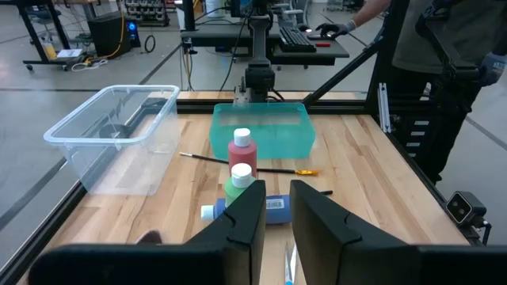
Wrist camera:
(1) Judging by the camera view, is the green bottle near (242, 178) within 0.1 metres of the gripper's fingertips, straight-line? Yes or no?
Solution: no
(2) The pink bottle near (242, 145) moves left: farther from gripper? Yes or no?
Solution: yes
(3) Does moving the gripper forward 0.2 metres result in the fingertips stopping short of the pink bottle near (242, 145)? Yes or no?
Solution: yes
